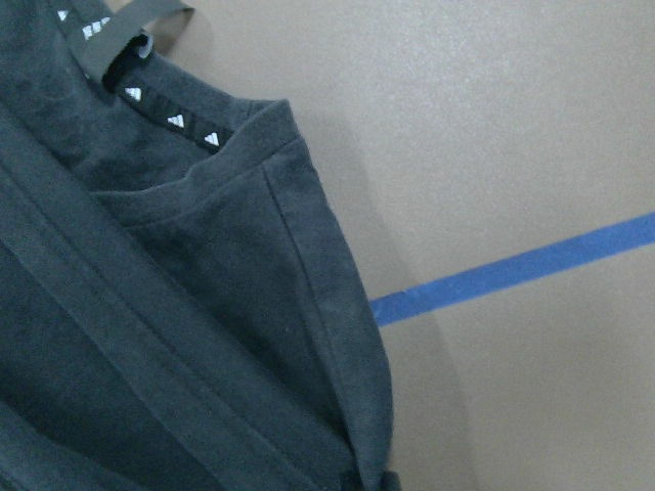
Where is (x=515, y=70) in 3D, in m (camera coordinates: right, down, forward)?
(0.071, -0.067, 0.181)

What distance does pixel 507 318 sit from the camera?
16.4cm

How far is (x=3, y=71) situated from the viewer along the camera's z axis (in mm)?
204

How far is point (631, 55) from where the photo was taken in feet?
0.572

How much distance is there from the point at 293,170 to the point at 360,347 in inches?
2.62

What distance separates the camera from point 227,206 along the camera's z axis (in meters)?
0.174

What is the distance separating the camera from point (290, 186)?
0.170 m

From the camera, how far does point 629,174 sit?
0.548ft

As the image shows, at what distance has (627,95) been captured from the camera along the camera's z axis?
0.172 meters

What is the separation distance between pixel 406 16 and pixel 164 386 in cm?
17.0

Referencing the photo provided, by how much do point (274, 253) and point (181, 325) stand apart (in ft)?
0.137

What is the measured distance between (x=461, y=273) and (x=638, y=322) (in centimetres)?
5.9

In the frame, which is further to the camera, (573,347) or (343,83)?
(343,83)

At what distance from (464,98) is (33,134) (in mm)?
176

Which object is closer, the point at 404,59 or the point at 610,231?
the point at 610,231

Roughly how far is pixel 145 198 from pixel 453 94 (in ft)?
0.413

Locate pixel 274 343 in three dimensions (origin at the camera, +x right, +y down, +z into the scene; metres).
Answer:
(-0.020, 0.036, 0.171)

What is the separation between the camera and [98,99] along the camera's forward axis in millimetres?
194

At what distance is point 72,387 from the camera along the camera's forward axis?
17.6cm

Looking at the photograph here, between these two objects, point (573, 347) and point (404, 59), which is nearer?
point (573, 347)

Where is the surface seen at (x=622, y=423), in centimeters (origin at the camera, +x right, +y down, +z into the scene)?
(9.5, 5.9, 15.3)
